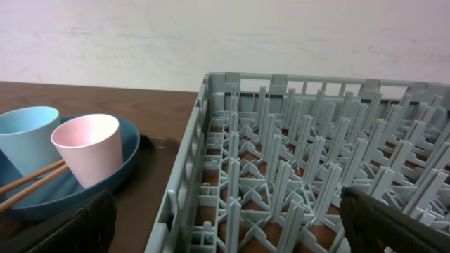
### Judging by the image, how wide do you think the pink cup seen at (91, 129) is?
7.2 centimeters

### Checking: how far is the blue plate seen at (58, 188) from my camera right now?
30.7 centimeters

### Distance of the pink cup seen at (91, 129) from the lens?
31.0 centimeters

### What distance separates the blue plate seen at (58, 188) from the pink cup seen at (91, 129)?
9.2 centimeters

